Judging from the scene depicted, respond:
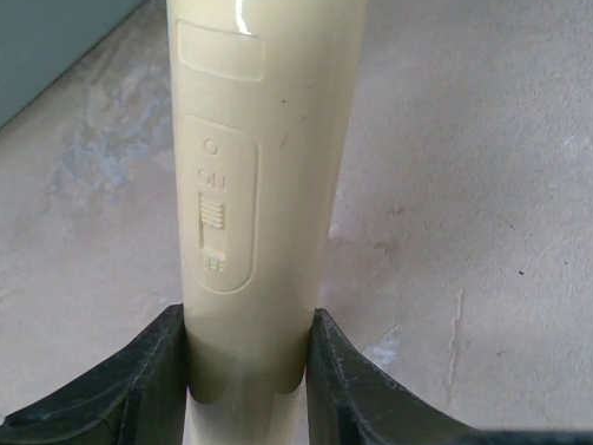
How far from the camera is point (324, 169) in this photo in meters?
0.094

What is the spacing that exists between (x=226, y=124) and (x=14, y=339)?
9.59 inches

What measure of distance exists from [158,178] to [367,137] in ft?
0.306

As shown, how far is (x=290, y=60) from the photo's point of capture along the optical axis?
7.9 cm

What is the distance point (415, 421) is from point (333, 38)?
0.058 metres

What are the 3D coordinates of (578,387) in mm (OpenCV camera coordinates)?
(95, 56, 173)

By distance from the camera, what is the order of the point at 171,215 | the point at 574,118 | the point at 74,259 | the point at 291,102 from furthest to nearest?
the point at 74,259
the point at 171,215
the point at 574,118
the point at 291,102

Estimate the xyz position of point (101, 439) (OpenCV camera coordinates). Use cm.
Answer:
(-2.5, 2.7, 6.2)

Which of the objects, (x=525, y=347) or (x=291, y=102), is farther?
(x=525, y=347)

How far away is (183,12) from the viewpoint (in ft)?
0.258

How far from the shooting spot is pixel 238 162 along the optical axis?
0.288ft

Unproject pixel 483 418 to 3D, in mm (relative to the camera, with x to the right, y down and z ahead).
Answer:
(68, 71, 185)

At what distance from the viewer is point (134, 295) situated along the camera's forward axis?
23.4 centimetres

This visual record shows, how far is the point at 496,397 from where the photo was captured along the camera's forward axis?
183mm

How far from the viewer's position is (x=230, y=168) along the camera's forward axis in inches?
3.49

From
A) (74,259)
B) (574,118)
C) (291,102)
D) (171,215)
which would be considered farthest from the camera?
(74,259)

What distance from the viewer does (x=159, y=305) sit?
22.9cm

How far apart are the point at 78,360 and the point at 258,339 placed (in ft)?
0.587

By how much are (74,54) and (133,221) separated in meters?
0.076

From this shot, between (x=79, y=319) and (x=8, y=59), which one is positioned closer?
(x=8, y=59)

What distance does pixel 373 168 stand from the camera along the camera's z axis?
18.8 cm

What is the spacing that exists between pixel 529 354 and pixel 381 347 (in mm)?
51

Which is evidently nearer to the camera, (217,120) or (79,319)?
(217,120)
